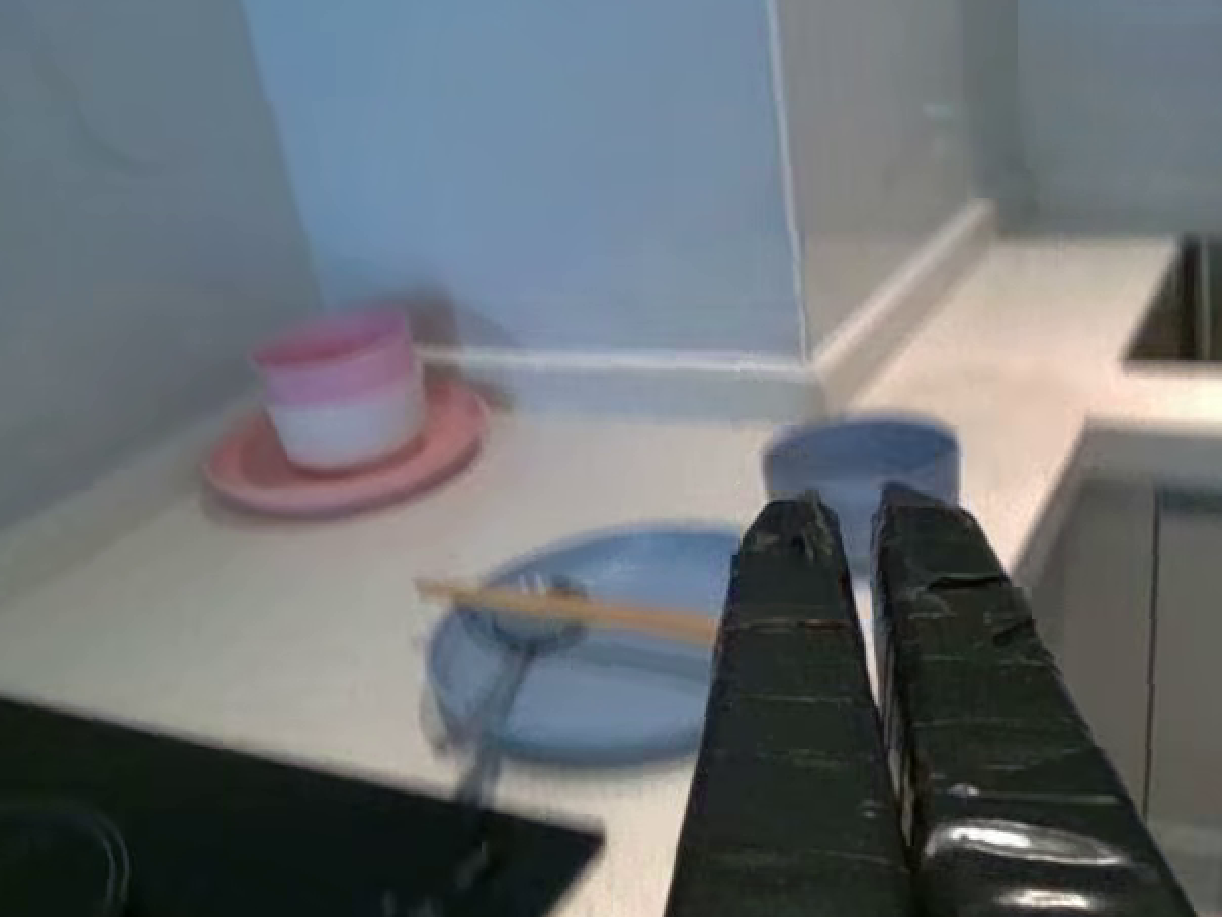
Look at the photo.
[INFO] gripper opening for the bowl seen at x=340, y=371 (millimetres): 100
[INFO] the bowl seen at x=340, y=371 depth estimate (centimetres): 84
